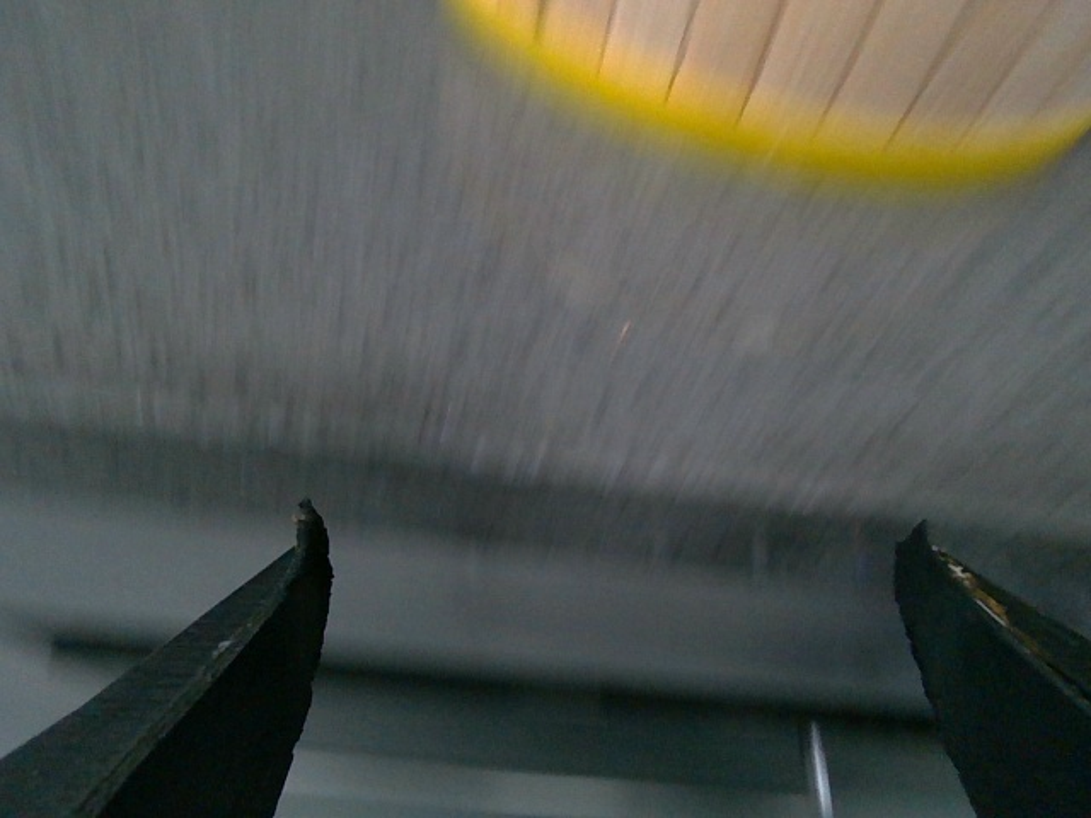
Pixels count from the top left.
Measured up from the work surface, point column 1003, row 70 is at 4.6 centimeters.
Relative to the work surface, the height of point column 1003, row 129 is 3.2 centimeters.
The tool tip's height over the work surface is 1.8 centimeters.
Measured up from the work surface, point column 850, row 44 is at 4.6 centimeters.
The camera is 11.0 centimeters above the work surface.
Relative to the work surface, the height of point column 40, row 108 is 0.0 centimeters.
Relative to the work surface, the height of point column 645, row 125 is 1.8 centimeters.
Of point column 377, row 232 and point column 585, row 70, point column 377, row 232 is lower.
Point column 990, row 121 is 3.4 centimeters above the work surface.
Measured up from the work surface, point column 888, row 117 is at 3.2 centimeters.
